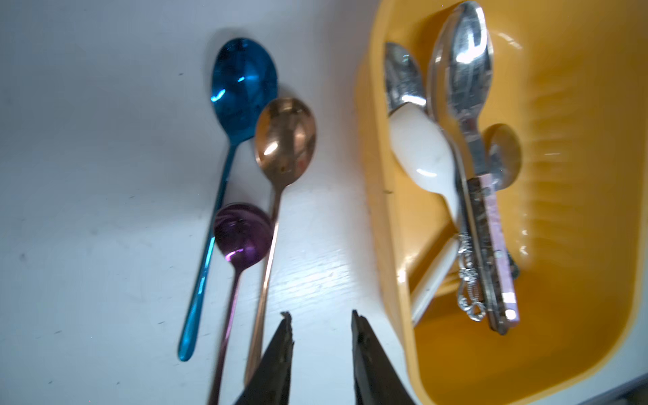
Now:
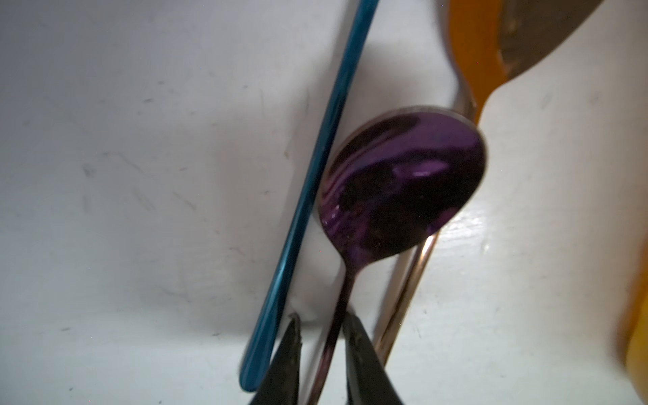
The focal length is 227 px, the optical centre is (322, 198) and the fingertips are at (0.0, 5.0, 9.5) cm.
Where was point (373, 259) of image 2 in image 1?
[248, 265]
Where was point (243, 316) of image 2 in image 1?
[178, 308]
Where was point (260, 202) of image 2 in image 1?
[187, 240]
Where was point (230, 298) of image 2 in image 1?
[170, 297]
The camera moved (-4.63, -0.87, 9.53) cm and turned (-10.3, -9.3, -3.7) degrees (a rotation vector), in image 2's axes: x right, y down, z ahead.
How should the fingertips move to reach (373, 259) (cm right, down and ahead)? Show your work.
Same point in image 1: (248, 265)
Lens distortion: small
Corrected for the turn = (248, 265) rotated by (10.3, 9.3, 3.7) degrees = (286, 217)
Disparity in x = 286 - 373 = -87 px
Pixels from centre = 286 - 322 = -36 px
Depth = (focal length × move right - pixels from centre × move ahead) / disparity = (227 × (-4.63) - (-36) × 9.53) / (-87) = (-1051.01 - (-343.08)) / (-87) = -707.93 / (-87) = 8.1 cm
Right of the camera ≈ 1.8 cm
Down from the camera ≈ 2.0 cm
Offset = (right, down, depth) - fingertips = (1.8, 2.0, 8.1) - (0.0, 5.0, 9.5) = (1.8, -3.0, -1.4) cm
Between the fingers? no
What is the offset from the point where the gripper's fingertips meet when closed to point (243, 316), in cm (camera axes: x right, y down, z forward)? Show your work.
Same point in image 1: (178, 308)
Lens distortion: small
Corrected for the turn = (178, 308) rotated by (10.3, 9.3, 3.7) degrees = (227, 248)
Disparity in y = 248 - 316 = -68 px
Pixels from centre = 248 - 198 = 50 px
Depth = (focal length × move down - pixels from centre × move ahead) / disparity = (227 × (-0.87) - 50 × 9.53) / (-68) = (-197.49 - 476.5) / (-68) = -673.99 / (-68) = 9.9 cm
Right of the camera ≈ -3.5 cm
Down from the camera ≈ 4.8 cm
Offset = (right, down, depth) - fingertips = (-3.5, 4.8, 9.9) - (0.0, 5.0, 9.5) = (-3.5, -0.2, 0.4) cm
Between the fingers? maybe
